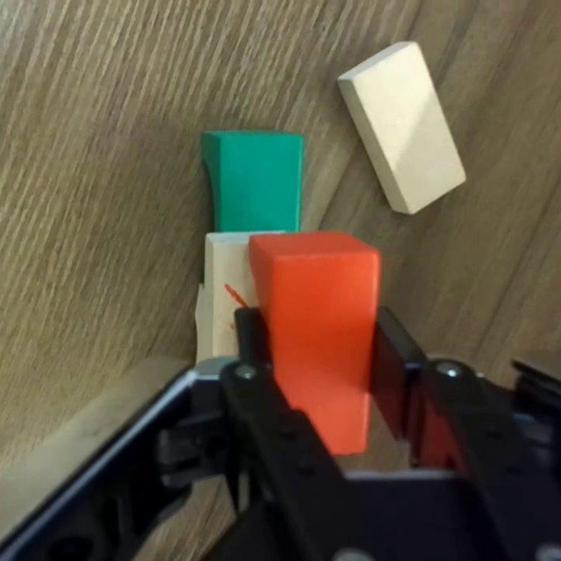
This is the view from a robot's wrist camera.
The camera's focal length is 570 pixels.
(1) If the pale block at (x=387, y=86) stays put, which way does the green block at (x=252, y=158) go to reach it, right or left?
Solution: right
(2) At a 1.3 cm opening, is the pale block at (x=387, y=86) too wide for the gripper fingers? Yes or no?
Solution: yes
(3) On screen, must the orange block at (x=314, y=267) move down or up to reach the green block at (x=252, y=158)?
Solution: up
(4) From the pale block at (x=387, y=86), which vertical direction in the image leads to the orange block at (x=314, y=267)? Say up or down.
Solution: down
